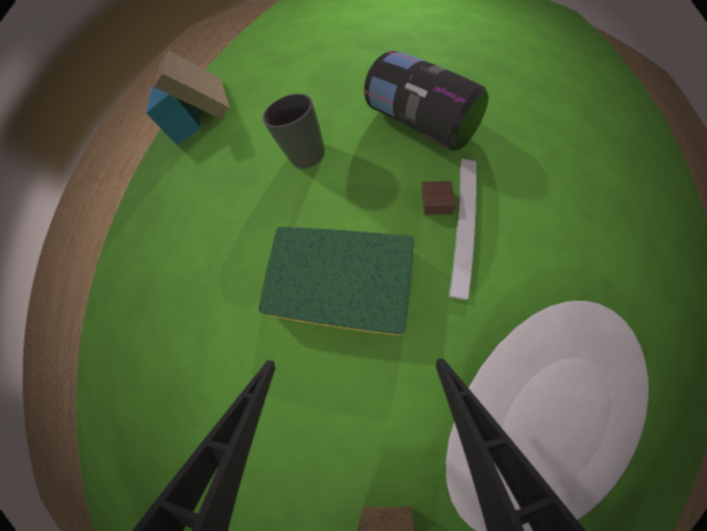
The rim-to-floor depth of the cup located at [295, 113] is 6.5 centimetres.
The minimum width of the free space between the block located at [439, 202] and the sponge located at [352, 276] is 3.5 centimetres.
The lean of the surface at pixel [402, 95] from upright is 29°.
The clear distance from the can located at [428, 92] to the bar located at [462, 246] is 0.9 centimetres.
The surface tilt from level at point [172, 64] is 66°.
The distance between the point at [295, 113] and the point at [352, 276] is 17.6 centimetres.
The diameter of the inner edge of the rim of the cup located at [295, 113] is 4.4 centimetres.
